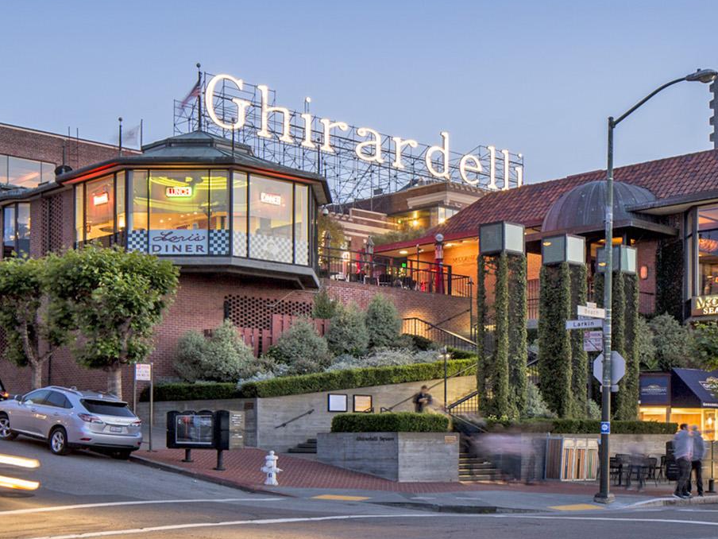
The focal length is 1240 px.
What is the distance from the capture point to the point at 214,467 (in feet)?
91.7

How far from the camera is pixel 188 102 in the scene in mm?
60701

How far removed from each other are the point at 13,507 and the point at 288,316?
74.0ft

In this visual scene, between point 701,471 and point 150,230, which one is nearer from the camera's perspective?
point 701,471

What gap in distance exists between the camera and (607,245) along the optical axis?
87.1ft

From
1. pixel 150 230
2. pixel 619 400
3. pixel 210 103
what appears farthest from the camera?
pixel 210 103

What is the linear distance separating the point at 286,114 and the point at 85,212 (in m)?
26.3

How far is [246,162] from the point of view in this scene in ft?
129

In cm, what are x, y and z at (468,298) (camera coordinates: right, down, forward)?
(432, 115, 4891)

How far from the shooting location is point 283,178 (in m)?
40.4

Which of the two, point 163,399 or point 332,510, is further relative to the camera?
point 163,399

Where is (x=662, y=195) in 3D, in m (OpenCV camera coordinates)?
(11.34, -2.75, 45.85)

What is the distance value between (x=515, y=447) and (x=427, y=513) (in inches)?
323

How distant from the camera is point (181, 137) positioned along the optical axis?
41.2 metres

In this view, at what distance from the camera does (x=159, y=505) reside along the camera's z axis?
2081cm

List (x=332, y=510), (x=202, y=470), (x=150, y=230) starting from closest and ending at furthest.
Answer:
(x=332, y=510)
(x=202, y=470)
(x=150, y=230)

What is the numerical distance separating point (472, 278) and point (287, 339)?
14.3m

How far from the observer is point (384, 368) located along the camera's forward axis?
34.7 meters

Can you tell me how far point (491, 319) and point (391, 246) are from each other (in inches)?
1030

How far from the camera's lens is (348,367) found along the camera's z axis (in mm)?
37557

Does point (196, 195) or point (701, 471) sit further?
point (196, 195)

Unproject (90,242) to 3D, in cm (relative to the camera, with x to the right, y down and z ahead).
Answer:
(-819, -82, 3884)

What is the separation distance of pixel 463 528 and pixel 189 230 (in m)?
22.8
